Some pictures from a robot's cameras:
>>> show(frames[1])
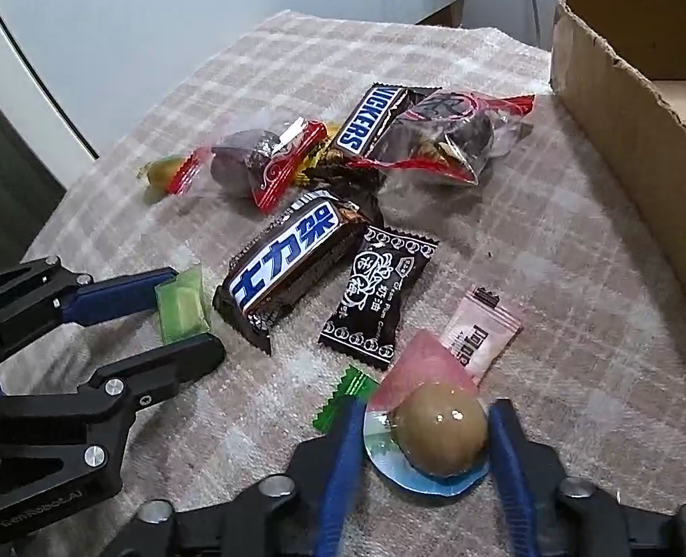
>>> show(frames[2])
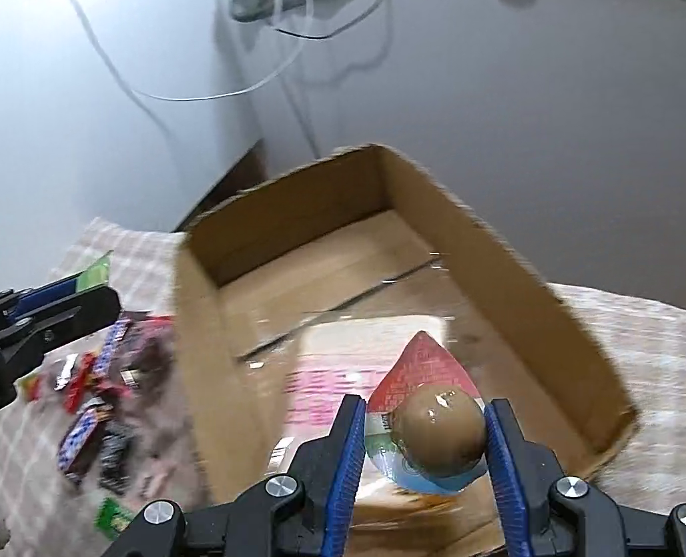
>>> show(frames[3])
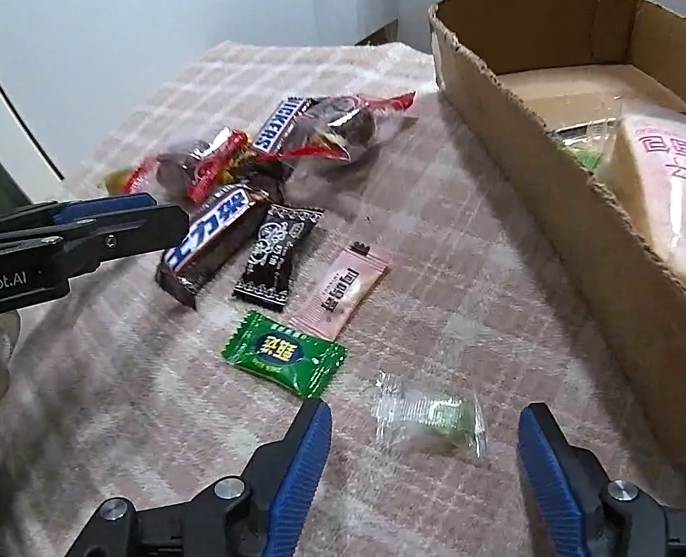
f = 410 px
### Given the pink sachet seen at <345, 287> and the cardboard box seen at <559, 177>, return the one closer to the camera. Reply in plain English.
Going with the cardboard box.

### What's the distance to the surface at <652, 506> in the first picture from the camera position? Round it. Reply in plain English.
About 8 centimetres.

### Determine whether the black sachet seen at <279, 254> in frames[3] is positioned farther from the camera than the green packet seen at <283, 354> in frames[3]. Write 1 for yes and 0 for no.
1

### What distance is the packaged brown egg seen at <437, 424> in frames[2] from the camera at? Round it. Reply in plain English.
It's 10 centimetres away.

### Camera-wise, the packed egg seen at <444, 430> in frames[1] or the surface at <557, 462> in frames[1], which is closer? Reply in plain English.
I'd say the surface at <557, 462> in frames[1].

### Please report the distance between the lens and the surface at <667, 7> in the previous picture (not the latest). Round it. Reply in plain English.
Depth: 30 centimetres.

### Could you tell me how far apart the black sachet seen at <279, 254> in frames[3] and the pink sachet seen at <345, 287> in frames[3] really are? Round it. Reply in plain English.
It comes to 4 centimetres.

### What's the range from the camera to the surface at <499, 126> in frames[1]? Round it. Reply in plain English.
I'd estimate 16 centimetres.

